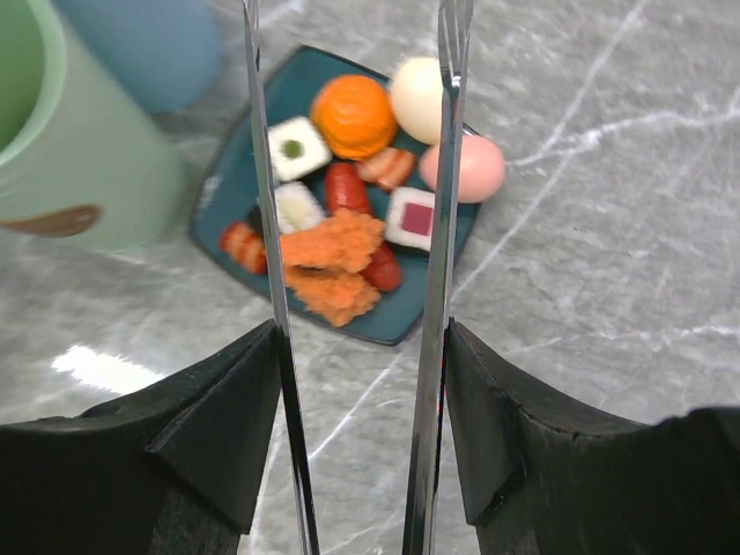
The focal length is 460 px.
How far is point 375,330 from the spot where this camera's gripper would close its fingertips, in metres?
0.17

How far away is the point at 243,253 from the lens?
0.30 metres

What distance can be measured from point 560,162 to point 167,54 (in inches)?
11.83

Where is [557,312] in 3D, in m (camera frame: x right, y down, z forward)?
(0.141, 0.030, 0.356)

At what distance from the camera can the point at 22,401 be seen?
0.31 metres

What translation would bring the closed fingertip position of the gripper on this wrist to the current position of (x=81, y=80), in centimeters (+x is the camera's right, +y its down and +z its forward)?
(-12.6, -10.5, 5.0)

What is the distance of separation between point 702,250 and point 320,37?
359 mm

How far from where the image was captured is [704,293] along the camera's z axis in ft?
1.22

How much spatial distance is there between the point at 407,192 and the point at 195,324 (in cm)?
17.8

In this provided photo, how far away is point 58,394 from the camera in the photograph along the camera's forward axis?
31.3 cm

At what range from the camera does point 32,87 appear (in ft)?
0.91

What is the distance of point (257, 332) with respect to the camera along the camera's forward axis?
0.436 ft

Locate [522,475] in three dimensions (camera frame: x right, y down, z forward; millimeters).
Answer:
(21, 30, 67)

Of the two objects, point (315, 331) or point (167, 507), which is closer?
point (167, 507)

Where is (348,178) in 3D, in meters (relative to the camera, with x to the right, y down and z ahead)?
(-0.021, -0.066, 0.314)

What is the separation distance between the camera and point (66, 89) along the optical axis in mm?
188

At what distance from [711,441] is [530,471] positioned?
34 mm

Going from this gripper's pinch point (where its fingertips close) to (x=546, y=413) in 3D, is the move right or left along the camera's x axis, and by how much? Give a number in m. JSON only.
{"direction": "right", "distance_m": 0.033}

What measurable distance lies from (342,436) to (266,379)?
22.0 cm

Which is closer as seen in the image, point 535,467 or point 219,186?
point 535,467

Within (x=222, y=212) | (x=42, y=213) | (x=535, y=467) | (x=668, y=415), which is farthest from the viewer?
(x=668, y=415)

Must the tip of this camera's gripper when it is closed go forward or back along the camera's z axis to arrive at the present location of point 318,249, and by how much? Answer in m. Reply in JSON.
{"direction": "forward", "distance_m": 0.125}

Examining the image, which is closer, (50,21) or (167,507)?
(167,507)

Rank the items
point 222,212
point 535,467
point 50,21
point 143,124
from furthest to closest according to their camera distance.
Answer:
point 222,212 > point 143,124 > point 50,21 > point 535,467

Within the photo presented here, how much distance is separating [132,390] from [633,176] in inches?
16.64

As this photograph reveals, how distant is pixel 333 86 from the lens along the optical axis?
319 mm

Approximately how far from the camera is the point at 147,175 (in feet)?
0.92
